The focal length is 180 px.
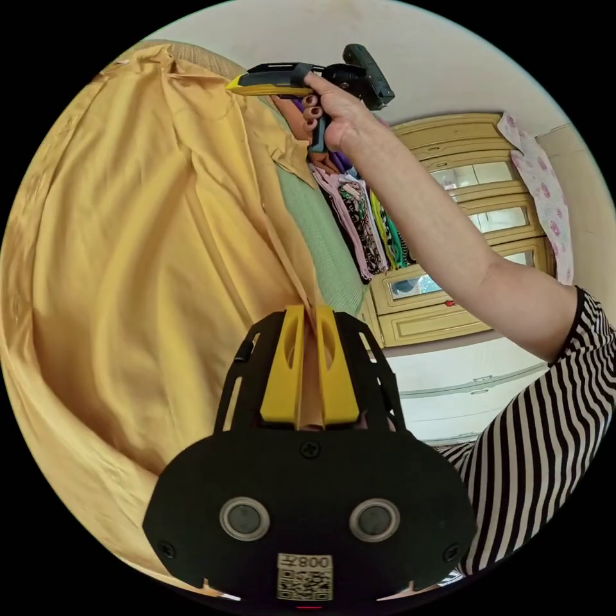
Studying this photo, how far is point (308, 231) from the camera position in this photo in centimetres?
35.8

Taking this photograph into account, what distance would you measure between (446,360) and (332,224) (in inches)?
66.48

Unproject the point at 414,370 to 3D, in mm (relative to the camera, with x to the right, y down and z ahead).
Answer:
(1058, 571, 1597)

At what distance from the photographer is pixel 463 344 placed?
1270mm

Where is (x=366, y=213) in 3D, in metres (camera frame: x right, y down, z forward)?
(0.187, -0.329, 0.529)

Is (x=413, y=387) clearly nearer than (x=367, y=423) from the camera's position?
No

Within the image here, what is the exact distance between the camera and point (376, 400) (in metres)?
0.066

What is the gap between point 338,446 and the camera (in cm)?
4.7

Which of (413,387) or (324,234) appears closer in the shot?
(324,234)

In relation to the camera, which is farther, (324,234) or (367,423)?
(324,234)

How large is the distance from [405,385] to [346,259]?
5.849 ft

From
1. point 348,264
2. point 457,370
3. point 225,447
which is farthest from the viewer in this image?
point 457,370

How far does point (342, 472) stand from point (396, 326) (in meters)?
1.660

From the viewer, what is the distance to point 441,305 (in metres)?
1.265

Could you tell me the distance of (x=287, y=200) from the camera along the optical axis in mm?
321

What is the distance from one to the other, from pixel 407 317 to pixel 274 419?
161.5 centimetres

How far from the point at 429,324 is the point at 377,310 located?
485 millimetres

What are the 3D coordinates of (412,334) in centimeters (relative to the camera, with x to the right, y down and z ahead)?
(93.3, 18.7, 147.1)

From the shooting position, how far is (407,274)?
50.37 inches

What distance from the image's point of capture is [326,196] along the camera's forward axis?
521mm

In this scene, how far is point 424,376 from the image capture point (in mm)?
1582

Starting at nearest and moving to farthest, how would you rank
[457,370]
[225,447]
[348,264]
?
[225,447], [348,264], [457,370]

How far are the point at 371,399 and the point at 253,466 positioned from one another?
5.1cm
